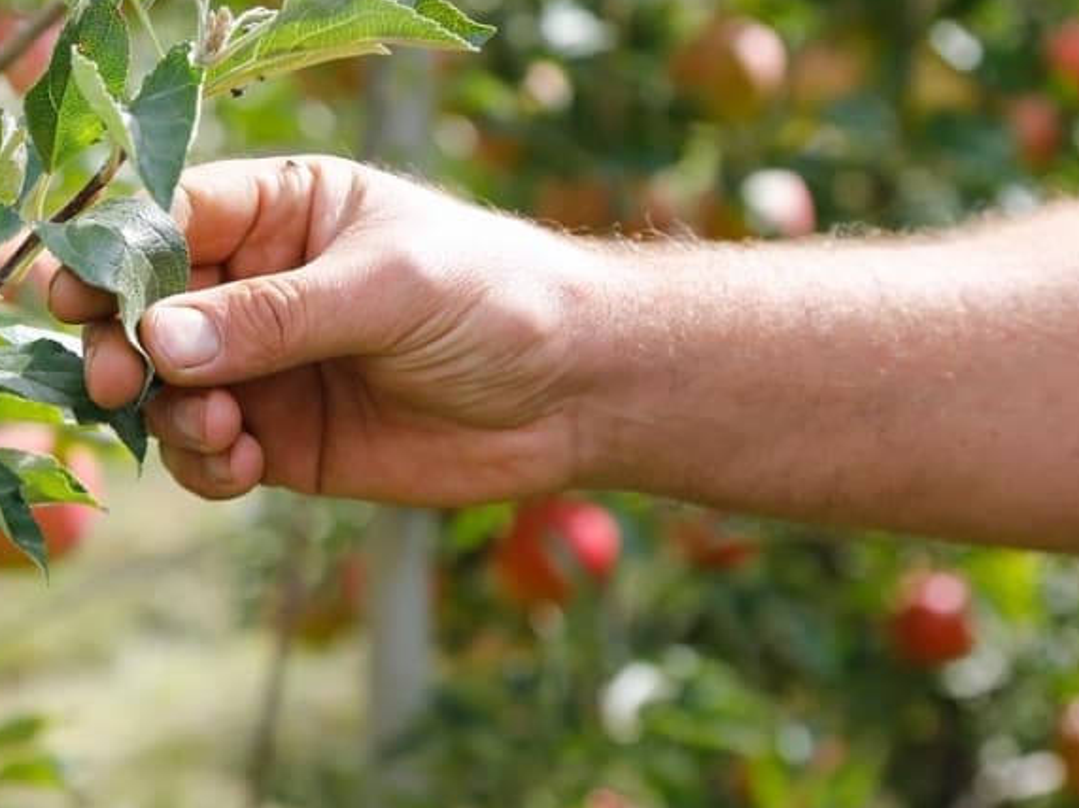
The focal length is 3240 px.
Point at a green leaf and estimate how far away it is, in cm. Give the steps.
Pixel: (346, 34)
Edge pixels: (214, 68), (490, 27)
Apparent size = sqrt((490 - 214)^2 + (68 - 27)^2) = 279 px
True size ≈ 7.6 cm
Distance from the camera = focal length * true size / apparent size = 3240 * 7.6 / 279 = 88.3 cm
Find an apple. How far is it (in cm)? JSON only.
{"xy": [48, 516], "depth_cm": 159.3}
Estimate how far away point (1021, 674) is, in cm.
229.6
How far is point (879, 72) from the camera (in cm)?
208.7
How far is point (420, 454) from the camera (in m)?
1.16
